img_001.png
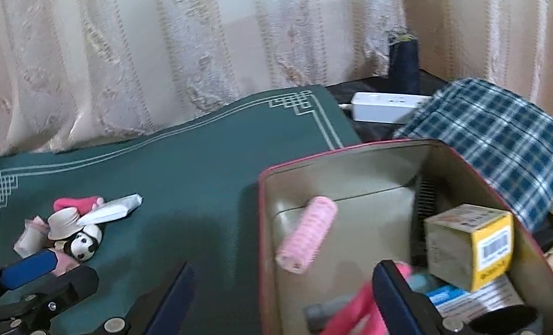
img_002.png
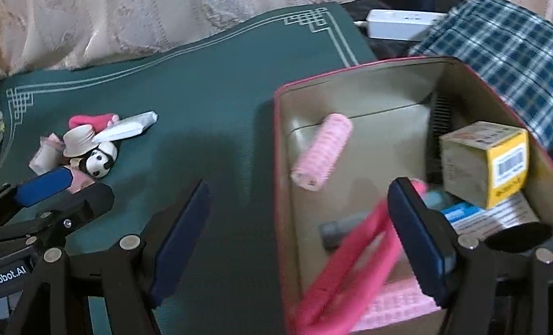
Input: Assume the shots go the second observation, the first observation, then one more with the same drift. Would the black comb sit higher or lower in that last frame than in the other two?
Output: lower
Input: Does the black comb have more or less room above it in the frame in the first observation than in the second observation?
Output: more
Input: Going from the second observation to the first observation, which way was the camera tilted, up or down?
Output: up
